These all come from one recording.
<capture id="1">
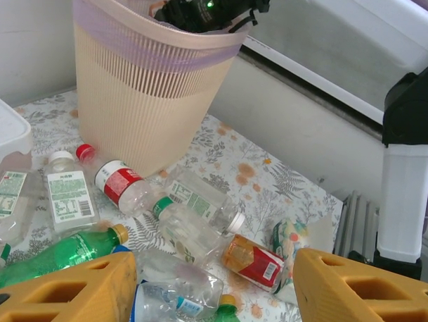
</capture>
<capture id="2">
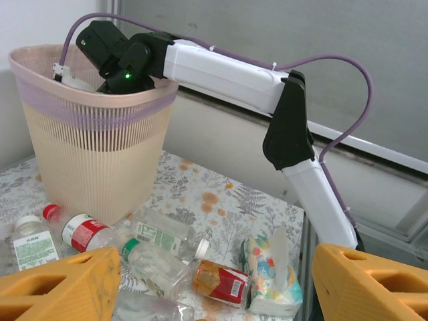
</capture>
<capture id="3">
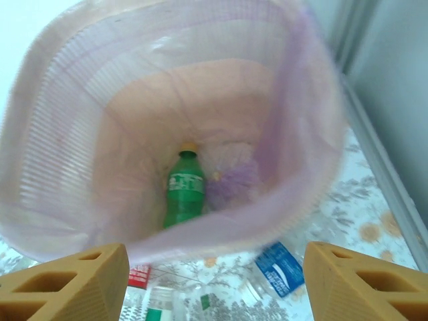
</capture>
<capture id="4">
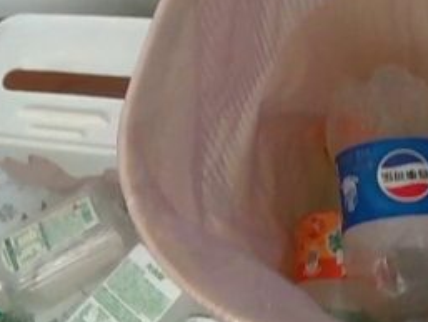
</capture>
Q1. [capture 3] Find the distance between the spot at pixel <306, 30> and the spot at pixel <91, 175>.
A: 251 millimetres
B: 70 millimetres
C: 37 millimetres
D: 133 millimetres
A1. A: 251 millimetres

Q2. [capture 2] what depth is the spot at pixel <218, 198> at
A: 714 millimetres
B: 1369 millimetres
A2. A: 714 millimetres

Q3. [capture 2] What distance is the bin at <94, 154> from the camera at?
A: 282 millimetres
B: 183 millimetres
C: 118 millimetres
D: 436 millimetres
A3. D: 436 millimetres

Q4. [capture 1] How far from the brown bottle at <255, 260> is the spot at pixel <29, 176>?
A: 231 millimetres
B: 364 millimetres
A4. B: 364 millimetres

